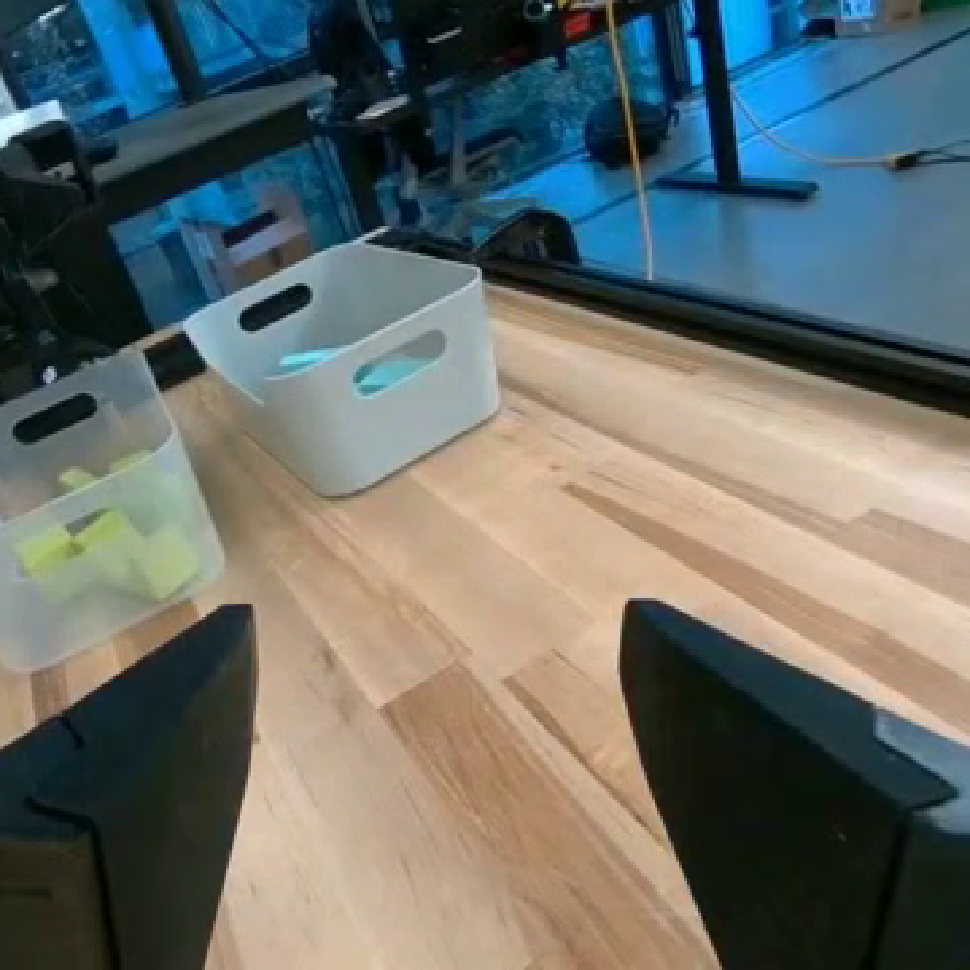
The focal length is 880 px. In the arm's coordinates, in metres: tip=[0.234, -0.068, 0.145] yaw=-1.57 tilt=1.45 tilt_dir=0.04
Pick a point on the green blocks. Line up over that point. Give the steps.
Green blocks: pixel (106, 548)
Going straight down, the gripper lands: below the image
Error right in the image: about -0.181 m
Error up in the image: about 0.271 m
Image right, in the arm's axes = (cos(yaw), sin(yaw)) = (cos(-1.57), sin(-1.57)) = (0.001, -1.000)
Image up, in the arm's axes = (-sin(yaw), cos(yaw)) = (1.000, 0.001)
Move = error right * image right + error up * image up = -0.181 * (0.001, -1.000) + 0.271 * (1.000, 0.001) = (0.271, 0.181) m
New position = tip + move = (0.234, -0.068) + (0.271, 0.181) = (0.505, 0.113) m
Length of the move = sqrt(0.271^2 + 0.181^2) = 0.326 m
Lined up already (within 0.02 m)? 0.326 >= 0.02, so no
